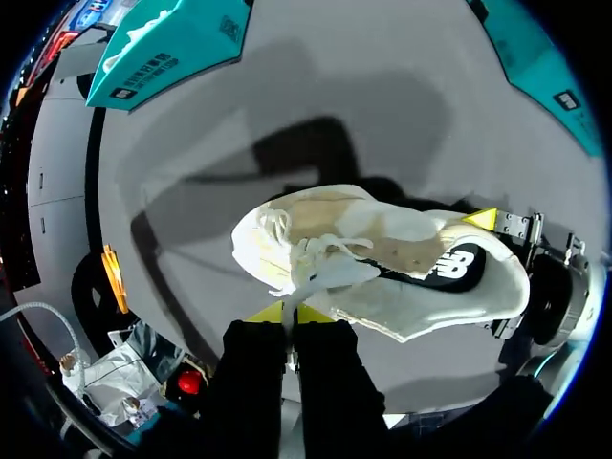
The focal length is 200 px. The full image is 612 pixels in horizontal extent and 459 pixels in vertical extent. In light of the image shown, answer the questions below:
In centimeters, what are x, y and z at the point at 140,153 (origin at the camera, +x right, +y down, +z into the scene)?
(-34.0, -16.0, 31.6)

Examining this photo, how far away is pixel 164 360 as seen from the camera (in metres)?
0.910

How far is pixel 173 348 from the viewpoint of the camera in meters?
1.019

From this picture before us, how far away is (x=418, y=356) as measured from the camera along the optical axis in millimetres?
214

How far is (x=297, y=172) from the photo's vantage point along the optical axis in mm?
223

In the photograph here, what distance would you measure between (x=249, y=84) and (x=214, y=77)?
0.248ft

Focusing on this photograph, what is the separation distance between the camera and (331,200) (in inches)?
7.19

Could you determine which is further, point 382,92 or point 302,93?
point 302,93

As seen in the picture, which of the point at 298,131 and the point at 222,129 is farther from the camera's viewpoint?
the point at 222,129

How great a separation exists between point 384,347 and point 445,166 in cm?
24.4

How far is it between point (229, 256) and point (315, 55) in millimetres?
297

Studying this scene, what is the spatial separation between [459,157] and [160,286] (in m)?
0.567

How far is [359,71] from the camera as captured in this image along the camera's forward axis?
17.4 centimetres

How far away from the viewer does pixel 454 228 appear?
116 millimetres

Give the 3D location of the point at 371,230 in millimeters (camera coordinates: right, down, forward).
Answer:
(54, 2, 141)

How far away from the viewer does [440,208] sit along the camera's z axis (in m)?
0.179

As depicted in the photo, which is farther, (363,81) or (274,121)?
(274,121)
